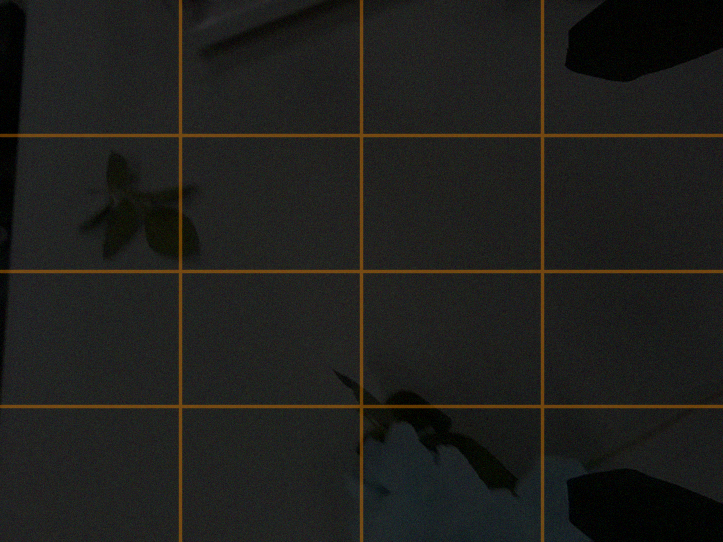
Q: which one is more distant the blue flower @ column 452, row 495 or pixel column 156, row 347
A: pixel column 156, row 347
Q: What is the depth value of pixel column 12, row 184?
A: ~1520 mm
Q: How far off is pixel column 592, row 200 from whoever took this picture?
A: ~356 mm
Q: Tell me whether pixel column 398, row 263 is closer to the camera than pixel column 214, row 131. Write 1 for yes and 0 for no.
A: 1
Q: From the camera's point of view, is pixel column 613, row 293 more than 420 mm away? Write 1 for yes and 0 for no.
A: 0
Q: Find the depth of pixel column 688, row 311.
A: ~304 mm
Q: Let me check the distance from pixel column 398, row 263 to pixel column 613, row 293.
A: ~160 mm
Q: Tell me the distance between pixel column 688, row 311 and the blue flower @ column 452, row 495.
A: ~228 mm
